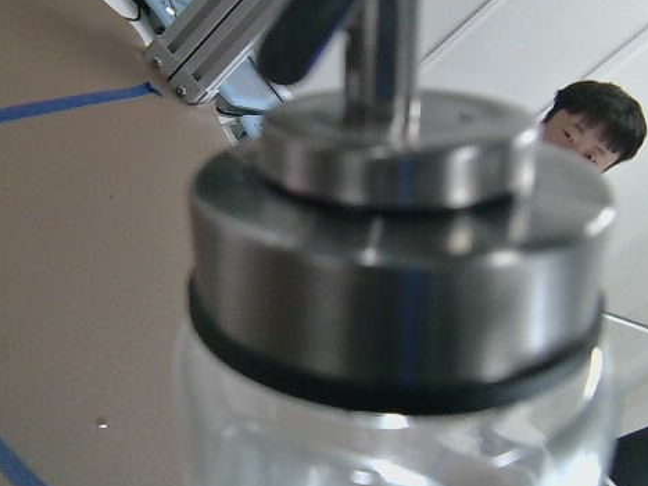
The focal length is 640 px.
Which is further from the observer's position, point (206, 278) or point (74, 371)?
point (74, 371)

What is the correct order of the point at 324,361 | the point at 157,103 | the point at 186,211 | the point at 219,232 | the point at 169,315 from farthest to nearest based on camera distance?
1. the point at 157,103
2. the point at 186,211
3. the point at 169,315
4. the point at 219,232
5. the point at 324,361

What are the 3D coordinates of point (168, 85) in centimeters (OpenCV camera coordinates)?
(-14.1, -14.3, 58.0)

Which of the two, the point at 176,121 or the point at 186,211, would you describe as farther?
the point at 176,121

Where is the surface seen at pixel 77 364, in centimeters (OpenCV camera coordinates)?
(-11.8, 5.8, 30.5)

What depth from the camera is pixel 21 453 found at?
0.835ft

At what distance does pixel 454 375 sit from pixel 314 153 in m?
0.088

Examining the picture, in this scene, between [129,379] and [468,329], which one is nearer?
[468,329]

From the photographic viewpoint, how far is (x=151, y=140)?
1.638ft

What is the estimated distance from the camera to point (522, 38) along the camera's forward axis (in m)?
2.264

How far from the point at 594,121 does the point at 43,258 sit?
1.344 meters

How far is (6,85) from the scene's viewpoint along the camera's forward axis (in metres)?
0.400

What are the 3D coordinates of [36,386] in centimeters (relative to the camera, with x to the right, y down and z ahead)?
(-12.6, 6.3, 27.9)

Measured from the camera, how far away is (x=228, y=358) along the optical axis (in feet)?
0.703

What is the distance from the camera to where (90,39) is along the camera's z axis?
0.528m

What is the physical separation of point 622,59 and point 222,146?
2039mm

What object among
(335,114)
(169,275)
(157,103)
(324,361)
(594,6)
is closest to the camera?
(324,361)

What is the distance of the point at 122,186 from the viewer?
429 millimetres

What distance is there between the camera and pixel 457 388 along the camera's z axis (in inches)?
8.37

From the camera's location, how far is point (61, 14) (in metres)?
0.518

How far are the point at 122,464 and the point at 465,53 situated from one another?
7.418 ft

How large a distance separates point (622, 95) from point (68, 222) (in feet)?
4.544

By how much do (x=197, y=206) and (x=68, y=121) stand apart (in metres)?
0.233
